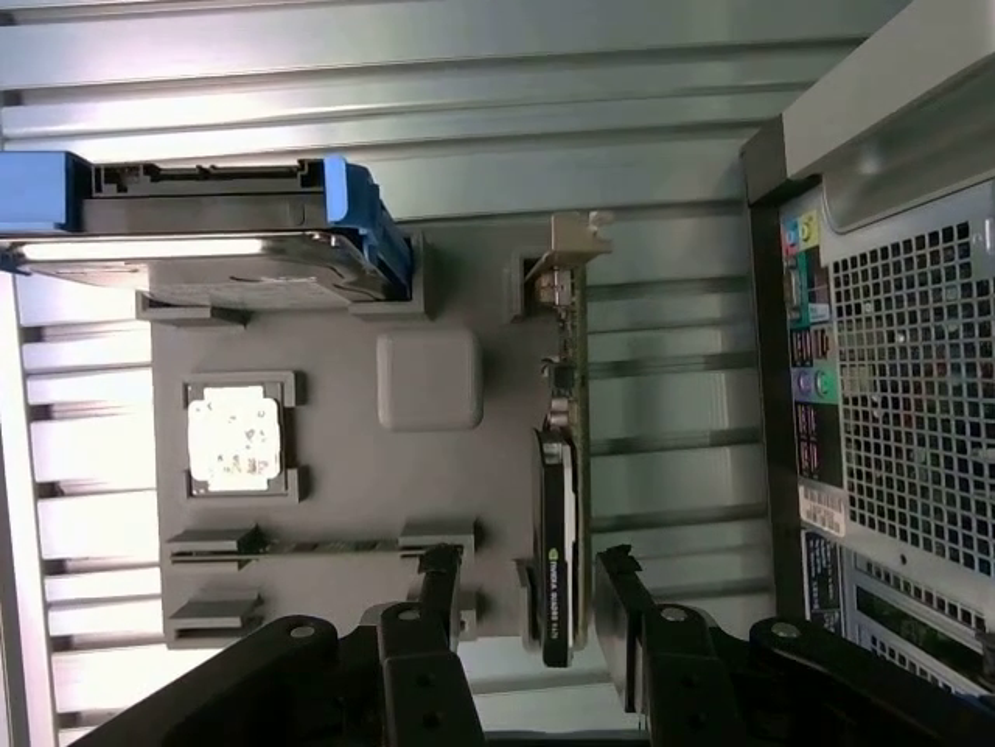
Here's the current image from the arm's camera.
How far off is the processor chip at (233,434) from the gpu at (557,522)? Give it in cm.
approx. 16.1 centimetres
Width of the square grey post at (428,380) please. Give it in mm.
approx. 29 millimetres
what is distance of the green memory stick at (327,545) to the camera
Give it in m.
approx. 0.299 metres
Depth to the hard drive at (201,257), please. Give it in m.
approx. 0.165 metres
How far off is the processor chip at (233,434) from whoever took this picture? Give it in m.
approx. 0.290 metres
